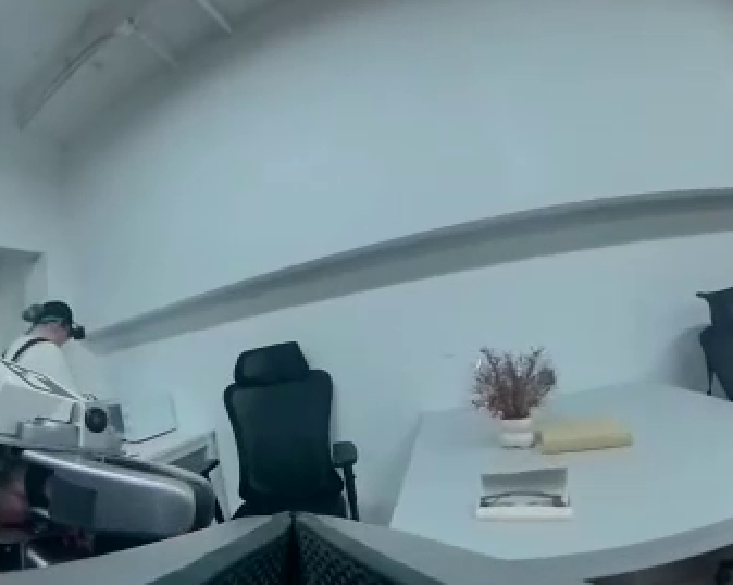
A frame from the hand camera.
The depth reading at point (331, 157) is 1.4 metres.
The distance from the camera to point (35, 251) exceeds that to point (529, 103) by 0.3 metres.
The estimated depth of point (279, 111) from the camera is 1.5 metres.
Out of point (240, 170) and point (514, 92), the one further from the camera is point (240, 170).
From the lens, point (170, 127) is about 1.7 metres away.
